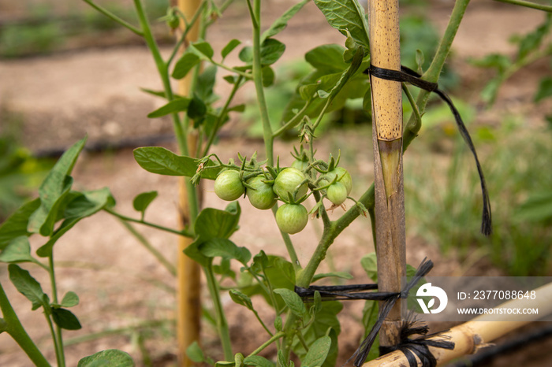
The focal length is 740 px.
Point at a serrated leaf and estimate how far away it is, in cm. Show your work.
Location: (171, 163)
Edges: (134, 155), (218, 173)
Span in pixels = sqrt((218 - 134)^2 + (173 - 155)^2) = 86 px
True span: about 6.4 cm
Depth = focal length * true span / span in pixels = 740 * 6.4 / 86 = 55.1 cm
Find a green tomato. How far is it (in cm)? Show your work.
Location: (292, 218)
Edges: (276, 221), (307, 215)
Span in pixels = sqrt((307 - 276)^2 + (221 - 215)^2) = 32 px
True span: about 2.3 cm
Depth = focal length * true span / span in pixels = 740 * 2.3 / 32 = 53.2 cm
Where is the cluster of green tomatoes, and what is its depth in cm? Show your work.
Location: (285, 190)
Edges: (214, 190), (350, 188)
Span in pixels = sqrt((350 - 214)^2 + (190 - 188)^2) = 136 px
True span: about 9.8 cm
Depth = focal length * true span / span in pixels = 740 * 9.8 / 136 = 53.3 cm
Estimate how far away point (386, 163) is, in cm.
57.5
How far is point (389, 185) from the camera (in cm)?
57.8
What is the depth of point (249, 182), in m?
0.544
